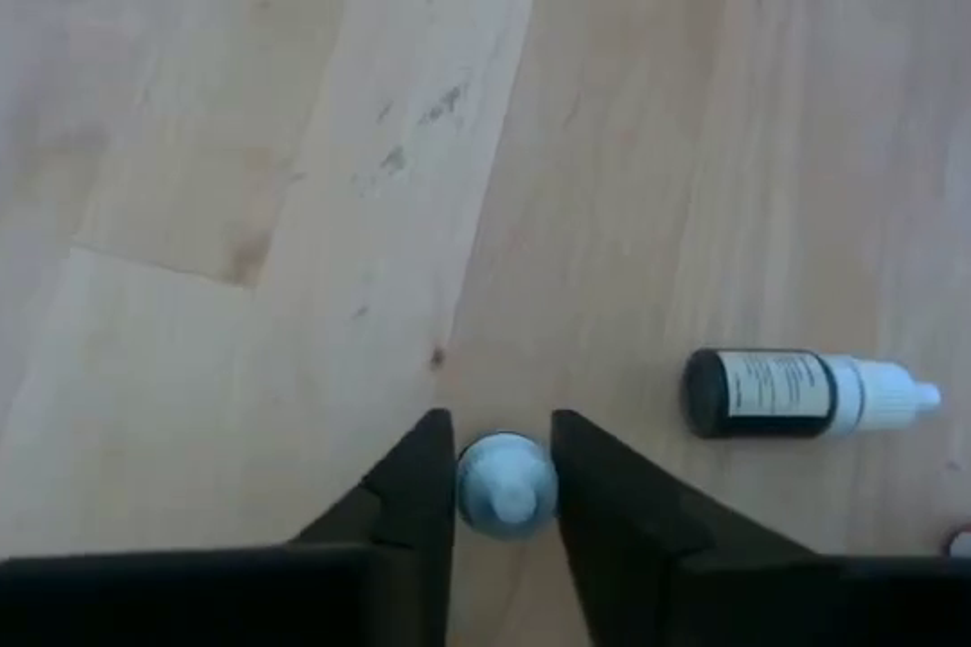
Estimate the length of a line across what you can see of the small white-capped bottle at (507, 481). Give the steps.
Actual size ≈ 1.8 cm
Opposite edges: (507, 432), (507, 538)
Apparent size = 538 - 432 = 106 px
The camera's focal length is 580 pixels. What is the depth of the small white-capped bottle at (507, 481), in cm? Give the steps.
Depth = focal length * actual size / apparent size = 580 * 1.8 / 106 = 9.8 cm
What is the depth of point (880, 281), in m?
0.13
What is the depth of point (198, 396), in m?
0.12
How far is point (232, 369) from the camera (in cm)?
12.5
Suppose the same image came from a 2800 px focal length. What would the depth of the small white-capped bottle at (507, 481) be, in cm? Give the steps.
Depth = focal length * actual size / apparent size = 2800 * 1.8 / 106 = 47.5 cm
